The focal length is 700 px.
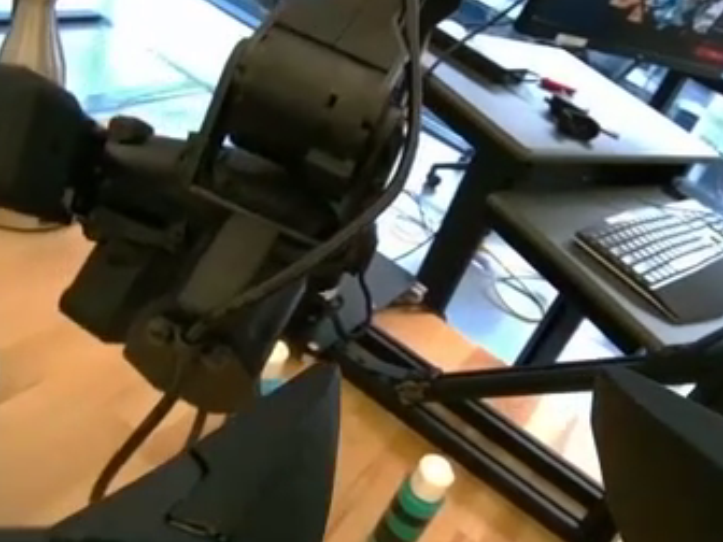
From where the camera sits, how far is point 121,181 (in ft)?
1.168

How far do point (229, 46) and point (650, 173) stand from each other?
2900 mm

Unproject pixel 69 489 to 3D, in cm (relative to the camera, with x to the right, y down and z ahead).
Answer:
(-20.6, 15.5, 50.2)

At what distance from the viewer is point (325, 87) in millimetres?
290

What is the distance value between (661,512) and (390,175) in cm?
25.1

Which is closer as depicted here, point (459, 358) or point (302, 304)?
point (302, 304)

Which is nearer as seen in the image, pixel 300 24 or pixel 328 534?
pixel 300 24

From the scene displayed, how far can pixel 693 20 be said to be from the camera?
1.121 metres

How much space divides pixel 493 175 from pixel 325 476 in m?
0.947

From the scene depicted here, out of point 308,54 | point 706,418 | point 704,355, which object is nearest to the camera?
point 706,418

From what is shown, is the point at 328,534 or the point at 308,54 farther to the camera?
the point at 328,534

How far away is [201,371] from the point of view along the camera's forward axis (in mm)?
299

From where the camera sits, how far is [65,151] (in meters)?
0.324

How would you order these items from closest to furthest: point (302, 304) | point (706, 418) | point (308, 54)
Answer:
point (706, 418)
point (308, 54)
point (302, 304)

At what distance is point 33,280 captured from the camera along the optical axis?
651 millimetres

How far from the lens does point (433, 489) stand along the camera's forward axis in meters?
0.493

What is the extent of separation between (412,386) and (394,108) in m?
0.390

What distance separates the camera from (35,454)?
0.513m

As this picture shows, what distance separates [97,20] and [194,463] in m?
3.666

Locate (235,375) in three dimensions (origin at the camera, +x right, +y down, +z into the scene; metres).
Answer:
(-0.052, 0.044, 0.296)

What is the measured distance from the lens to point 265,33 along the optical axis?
29.9 cm

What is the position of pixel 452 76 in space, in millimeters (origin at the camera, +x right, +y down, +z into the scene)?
(144, -305, 1085)

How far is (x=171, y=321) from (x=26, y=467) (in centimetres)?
29.5
